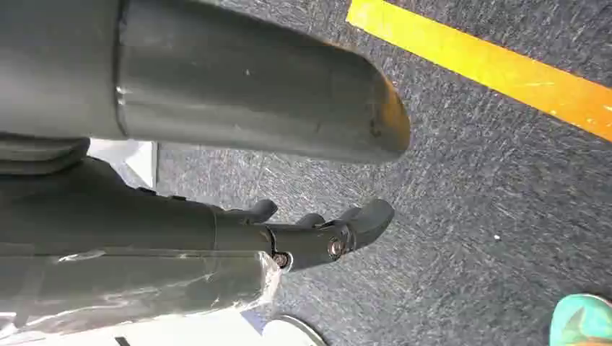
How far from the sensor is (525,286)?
23.73 inches

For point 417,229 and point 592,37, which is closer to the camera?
point 592,37

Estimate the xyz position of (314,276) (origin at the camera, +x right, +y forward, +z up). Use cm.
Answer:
(2.4, 95.3, -31.0)

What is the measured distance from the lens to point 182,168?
3.939 ft

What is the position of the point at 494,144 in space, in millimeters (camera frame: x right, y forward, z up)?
(338, 559, 55)

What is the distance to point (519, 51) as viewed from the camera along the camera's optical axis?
49.8 cm

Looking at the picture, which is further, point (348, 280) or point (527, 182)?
point (348, 280)

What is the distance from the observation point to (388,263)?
2.551 ft

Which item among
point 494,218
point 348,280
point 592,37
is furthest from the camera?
point 348,280

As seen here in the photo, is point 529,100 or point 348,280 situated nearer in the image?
point 529,100

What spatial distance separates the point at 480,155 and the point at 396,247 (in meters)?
0.293

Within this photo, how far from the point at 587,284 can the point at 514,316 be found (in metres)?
0.151

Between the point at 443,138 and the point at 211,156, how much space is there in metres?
0.756

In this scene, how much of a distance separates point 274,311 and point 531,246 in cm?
85.5

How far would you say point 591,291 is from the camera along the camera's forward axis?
1.768 feet

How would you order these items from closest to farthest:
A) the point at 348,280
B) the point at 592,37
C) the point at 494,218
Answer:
1. the point at 592,37
2. the point at 494,218
3. the point at 348,280

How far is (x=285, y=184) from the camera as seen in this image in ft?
2.975

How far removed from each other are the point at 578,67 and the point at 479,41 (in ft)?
0.476

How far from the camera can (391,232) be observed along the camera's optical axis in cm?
74.6

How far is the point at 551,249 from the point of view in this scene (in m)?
0.557

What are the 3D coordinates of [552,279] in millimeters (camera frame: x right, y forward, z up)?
(454, 570, -193)

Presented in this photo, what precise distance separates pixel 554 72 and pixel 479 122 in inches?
5.02

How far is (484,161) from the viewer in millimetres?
578
